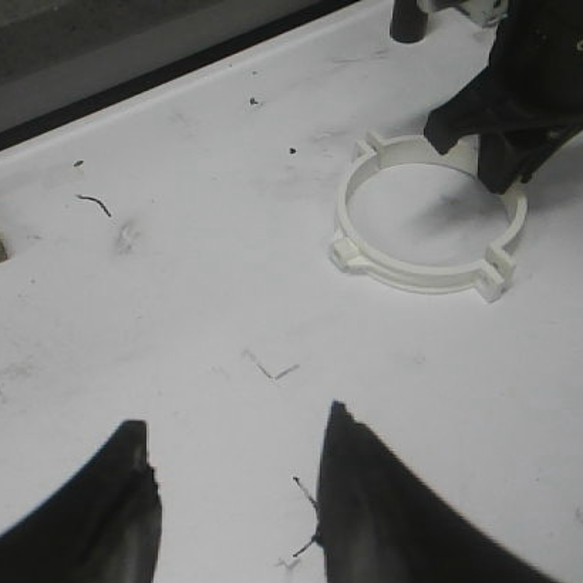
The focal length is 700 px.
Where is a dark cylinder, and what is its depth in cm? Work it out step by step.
Position in the image: (403, 34)
Edge pixels: (391, 21), (427, 21)
Size in pixels = 427 - 391 = 36 px
Physical size ≈ 2.9 cm
Distance = focal length × physical size / size in pixels = 700 × 2.9 / 36 = 56.4 cm
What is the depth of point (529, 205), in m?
0.48
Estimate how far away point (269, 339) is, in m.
0.43
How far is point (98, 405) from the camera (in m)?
0.40
